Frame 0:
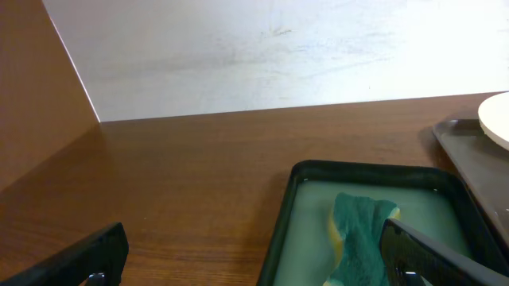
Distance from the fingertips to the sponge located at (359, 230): 7.9 inches.
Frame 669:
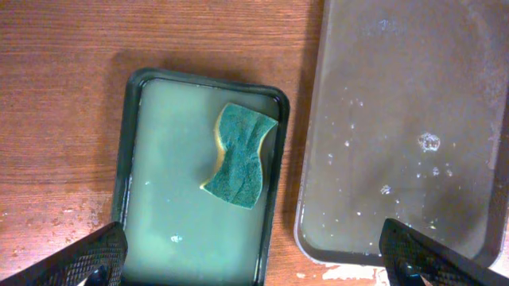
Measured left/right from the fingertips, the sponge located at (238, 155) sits 0.8 inches left.
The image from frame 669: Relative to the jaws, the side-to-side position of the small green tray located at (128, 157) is 6.1 inches left.
